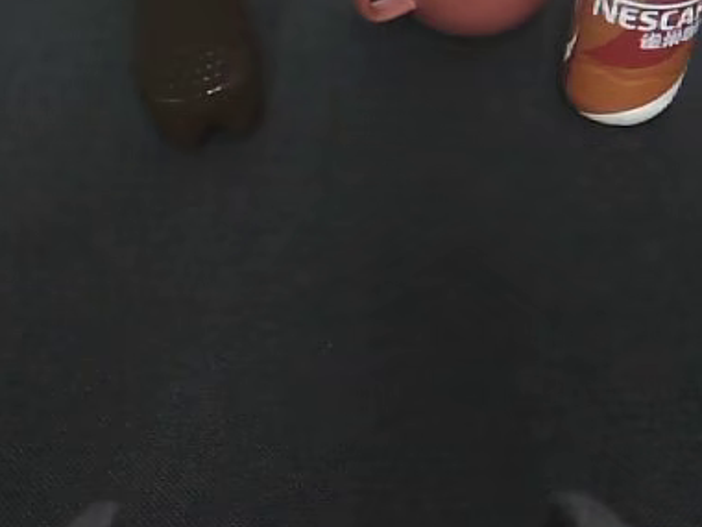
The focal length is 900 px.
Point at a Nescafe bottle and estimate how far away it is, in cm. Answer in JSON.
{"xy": [638, 41], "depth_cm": 36.9}
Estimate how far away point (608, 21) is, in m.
0.370
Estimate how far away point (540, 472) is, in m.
0.299
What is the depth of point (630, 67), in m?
0.377
